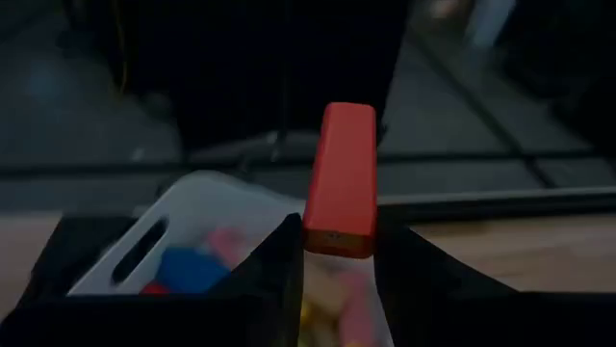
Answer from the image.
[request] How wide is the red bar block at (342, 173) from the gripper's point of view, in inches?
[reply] Best guess: 0.9 in.
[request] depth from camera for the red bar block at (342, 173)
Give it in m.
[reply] The depth is 0.114 m.
